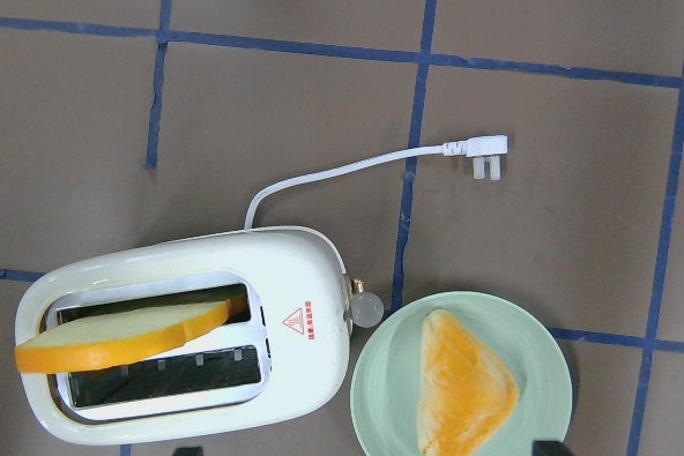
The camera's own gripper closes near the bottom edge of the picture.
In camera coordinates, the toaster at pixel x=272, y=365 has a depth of 0.35m.
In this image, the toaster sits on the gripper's left.
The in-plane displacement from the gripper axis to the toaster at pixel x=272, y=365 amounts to 0.05m left and 0.03m down.
